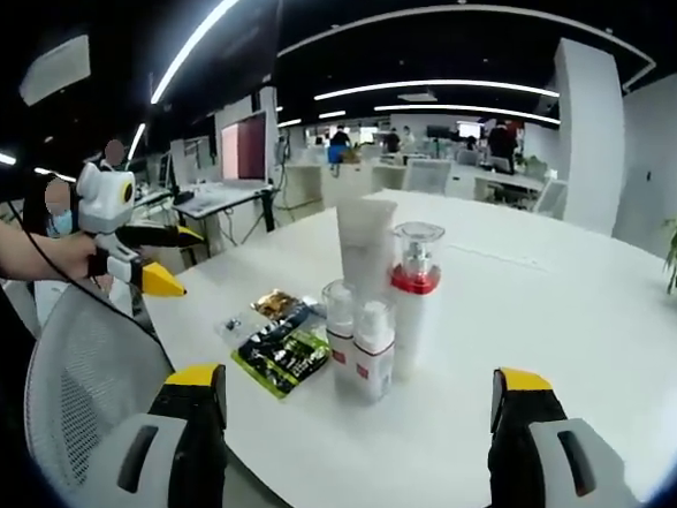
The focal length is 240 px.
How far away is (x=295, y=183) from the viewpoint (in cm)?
361.8

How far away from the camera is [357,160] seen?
2945 millimetres

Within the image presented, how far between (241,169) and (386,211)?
73.0cm

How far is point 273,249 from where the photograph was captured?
0.601 metres

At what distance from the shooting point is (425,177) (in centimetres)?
178.6

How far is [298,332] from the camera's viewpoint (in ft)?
1.034

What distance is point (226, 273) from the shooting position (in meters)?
0.501

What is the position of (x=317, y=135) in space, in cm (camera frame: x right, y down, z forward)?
(-50.0, -265.5, 496.8)

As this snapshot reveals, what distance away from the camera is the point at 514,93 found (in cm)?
314.0

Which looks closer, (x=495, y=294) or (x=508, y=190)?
(x=495, y=294)

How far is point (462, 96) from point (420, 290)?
18.549ft

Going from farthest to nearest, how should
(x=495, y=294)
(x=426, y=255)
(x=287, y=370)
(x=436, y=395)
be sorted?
(x=495, y=294) > (x=287, y=370) > (x=436, y=395) > (x=426, y=255)

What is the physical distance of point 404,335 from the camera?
20.6cm

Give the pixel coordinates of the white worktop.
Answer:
(567, 316)

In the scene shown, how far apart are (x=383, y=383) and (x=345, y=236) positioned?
5.57 inches

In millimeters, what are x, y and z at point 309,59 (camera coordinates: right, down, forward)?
(-564, -3395, 3208)

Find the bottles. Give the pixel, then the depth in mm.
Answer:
(377, 305), 177 mm

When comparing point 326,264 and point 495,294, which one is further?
point 326,264

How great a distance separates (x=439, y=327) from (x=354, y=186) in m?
2.648
